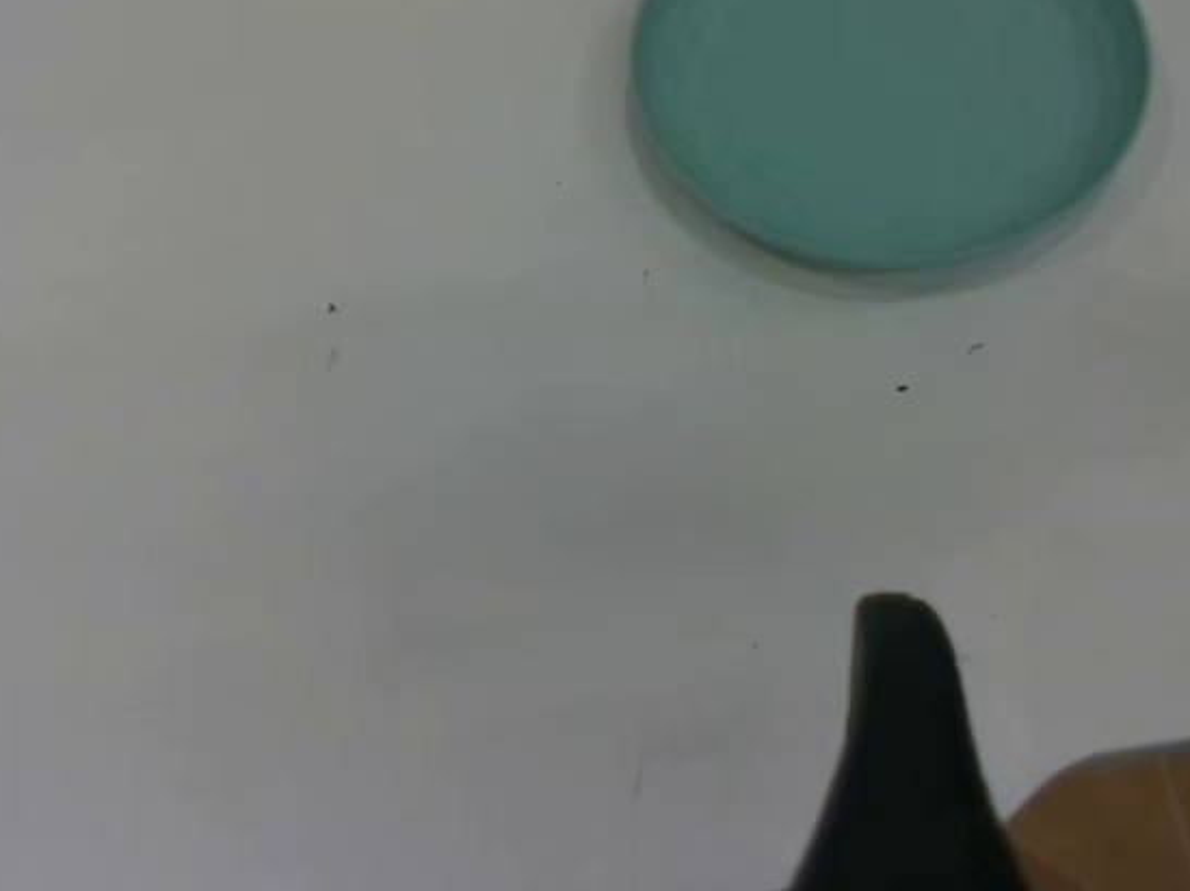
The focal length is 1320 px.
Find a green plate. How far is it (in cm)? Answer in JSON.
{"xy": [890, 68], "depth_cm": 53.3}
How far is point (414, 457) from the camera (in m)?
0.46
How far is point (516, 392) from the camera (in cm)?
47.4
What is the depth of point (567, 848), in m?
0.40
